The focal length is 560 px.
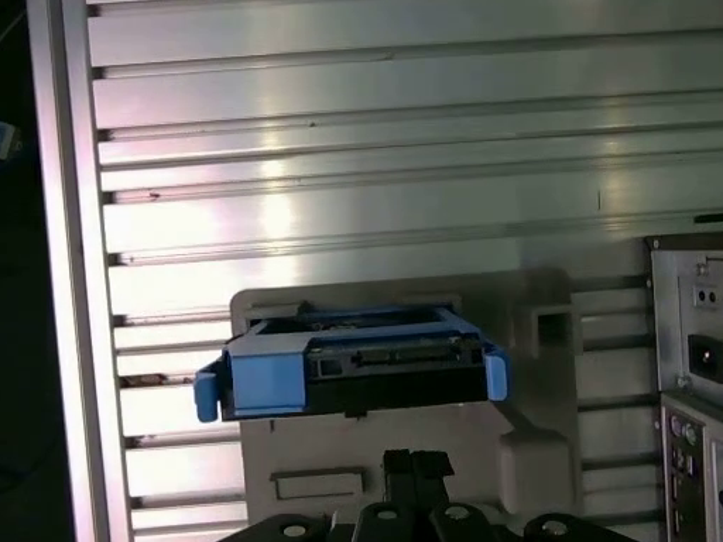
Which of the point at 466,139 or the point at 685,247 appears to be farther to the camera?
the point at 466,139

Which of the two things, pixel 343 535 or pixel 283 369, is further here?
pixel 283 369

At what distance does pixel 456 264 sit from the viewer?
0.365 metres

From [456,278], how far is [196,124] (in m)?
0.194

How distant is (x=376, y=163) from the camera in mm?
362

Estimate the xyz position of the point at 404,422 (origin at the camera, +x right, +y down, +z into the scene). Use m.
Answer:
(0.028, 0.097, 0.361)

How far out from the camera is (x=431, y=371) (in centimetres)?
21.1

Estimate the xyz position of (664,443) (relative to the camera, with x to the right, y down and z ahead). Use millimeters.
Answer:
(196, 112, 357)

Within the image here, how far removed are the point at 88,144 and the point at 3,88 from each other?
1032mm

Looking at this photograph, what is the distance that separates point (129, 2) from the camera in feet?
1.175

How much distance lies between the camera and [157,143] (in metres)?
0.362

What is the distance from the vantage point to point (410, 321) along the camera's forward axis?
300 millimetres

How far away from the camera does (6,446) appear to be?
120.4 centimetres

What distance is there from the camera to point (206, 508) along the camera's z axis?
37.1cm

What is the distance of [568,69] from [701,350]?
195 mm

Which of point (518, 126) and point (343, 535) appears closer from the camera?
point (343, 535)

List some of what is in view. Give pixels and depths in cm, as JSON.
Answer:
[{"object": "holder", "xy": [550, 452], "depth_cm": 22.1}]

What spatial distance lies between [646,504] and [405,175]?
10.74 inches
